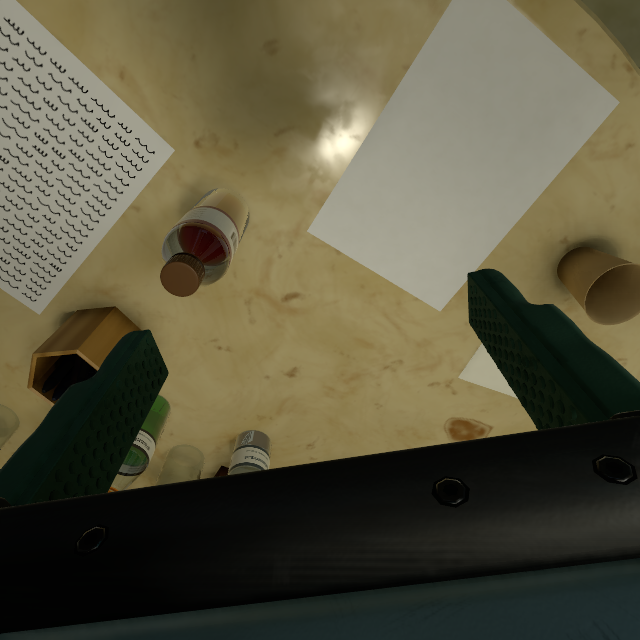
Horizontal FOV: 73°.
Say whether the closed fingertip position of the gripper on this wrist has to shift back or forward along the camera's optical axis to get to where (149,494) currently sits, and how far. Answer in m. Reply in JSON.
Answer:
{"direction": "back", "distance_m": 0.086}

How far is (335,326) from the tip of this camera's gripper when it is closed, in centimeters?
43.6

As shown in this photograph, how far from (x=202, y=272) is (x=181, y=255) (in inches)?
0.82

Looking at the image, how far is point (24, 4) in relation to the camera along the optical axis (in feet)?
1.35

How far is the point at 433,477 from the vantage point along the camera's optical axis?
0.06m

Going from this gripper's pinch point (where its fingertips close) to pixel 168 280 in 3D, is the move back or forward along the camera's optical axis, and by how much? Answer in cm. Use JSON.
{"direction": "forward", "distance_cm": 18.6}

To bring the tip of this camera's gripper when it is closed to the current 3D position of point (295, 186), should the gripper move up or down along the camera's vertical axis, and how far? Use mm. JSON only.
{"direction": "up", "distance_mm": 156}

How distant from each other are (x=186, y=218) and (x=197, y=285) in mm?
81

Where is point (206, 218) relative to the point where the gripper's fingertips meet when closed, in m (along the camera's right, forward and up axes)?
(-0.098, 0.234, 0.093)

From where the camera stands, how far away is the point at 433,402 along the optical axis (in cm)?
65.6

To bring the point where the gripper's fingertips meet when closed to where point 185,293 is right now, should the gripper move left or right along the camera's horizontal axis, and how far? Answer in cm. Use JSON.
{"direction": "left", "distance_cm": 10.4}

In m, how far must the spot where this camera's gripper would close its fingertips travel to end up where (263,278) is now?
0.41

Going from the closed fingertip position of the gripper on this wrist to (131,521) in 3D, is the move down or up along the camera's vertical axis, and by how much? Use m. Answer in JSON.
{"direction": "down", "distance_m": 0.027}

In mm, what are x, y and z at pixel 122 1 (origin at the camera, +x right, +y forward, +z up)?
(-189, 411, 305)

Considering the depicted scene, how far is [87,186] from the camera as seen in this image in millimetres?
494

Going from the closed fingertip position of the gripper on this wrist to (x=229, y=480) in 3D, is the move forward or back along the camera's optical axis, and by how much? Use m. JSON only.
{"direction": "back", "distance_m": 0.087}

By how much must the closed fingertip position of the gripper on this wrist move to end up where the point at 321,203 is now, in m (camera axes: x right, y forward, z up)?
(0.006, 0.354, 0.139)

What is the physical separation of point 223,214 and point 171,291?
0.11m

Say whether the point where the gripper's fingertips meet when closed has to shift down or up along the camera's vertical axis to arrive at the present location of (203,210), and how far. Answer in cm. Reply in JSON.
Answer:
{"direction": "up", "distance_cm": 10.5}

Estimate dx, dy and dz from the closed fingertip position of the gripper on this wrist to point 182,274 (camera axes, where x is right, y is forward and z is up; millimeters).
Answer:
(-104, 184, 38)
